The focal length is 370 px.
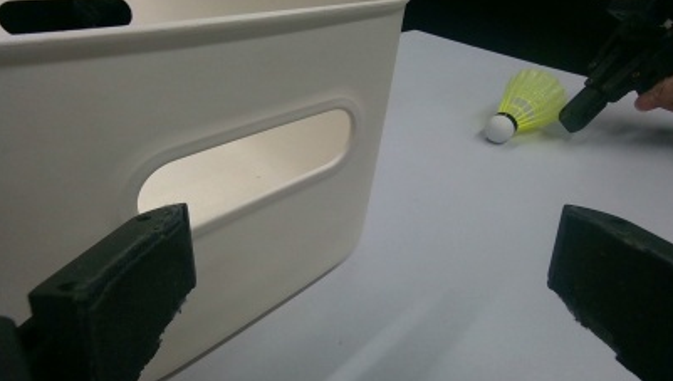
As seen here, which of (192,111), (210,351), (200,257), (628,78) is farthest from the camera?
(628,78)

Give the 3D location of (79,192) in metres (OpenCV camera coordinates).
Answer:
(-0.070, 0.000, 0.099)

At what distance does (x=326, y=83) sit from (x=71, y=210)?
9.4 cm

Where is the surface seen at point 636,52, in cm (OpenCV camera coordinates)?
(28.0, -12.8, 33.6)

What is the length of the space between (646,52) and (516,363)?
0.322 metres

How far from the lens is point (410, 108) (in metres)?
0.425

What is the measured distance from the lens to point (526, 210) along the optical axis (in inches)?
11.12

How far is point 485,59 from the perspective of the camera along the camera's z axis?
596 millimetres

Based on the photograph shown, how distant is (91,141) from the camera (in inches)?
3.73

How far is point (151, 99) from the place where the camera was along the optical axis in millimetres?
100

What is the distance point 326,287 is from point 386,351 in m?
0.050

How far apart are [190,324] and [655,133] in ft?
1.673

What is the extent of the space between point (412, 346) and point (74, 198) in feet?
0.527

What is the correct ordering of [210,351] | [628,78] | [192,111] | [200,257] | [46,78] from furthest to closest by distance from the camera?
[628,78], [210,351], [200,257], [192,111], [46,78]

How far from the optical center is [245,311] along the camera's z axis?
180 mm

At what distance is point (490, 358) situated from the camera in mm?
182

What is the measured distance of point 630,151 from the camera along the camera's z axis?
1.211ft

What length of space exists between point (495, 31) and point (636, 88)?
0.382m

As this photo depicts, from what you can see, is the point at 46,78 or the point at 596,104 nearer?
the point at 46,78

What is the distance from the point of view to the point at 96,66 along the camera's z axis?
0.288 feet

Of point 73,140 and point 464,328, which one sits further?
point 464,328

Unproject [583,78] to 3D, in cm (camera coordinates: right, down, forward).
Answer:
(37.5, -17.1, 54.7)

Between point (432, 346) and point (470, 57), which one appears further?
point (470, 57)
